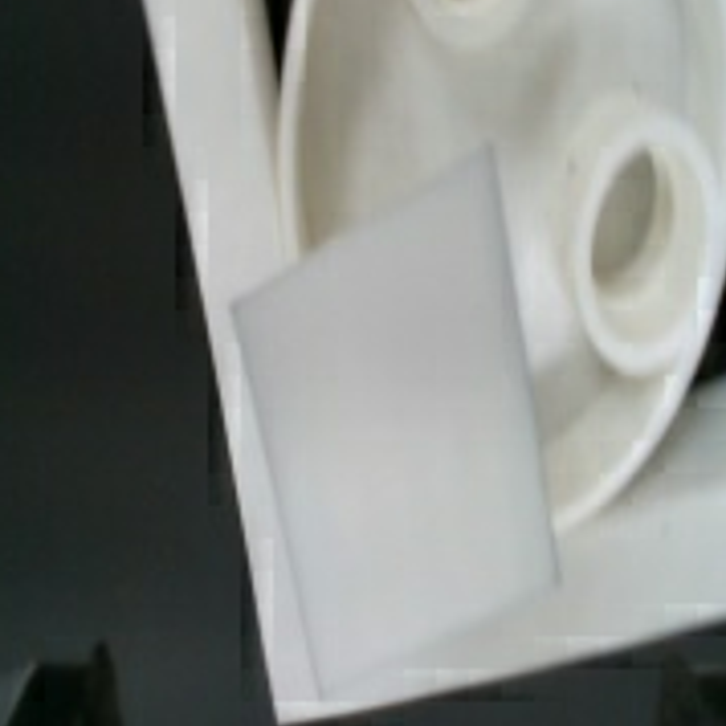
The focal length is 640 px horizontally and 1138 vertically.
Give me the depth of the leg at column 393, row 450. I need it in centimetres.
8.7 cm
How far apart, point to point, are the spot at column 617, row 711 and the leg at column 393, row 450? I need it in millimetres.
152 mm
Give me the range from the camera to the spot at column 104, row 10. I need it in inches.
6.5 in
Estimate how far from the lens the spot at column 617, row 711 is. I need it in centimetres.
20.6 cm
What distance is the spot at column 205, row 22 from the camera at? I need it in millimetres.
138 mm
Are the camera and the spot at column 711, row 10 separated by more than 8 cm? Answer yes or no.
yes
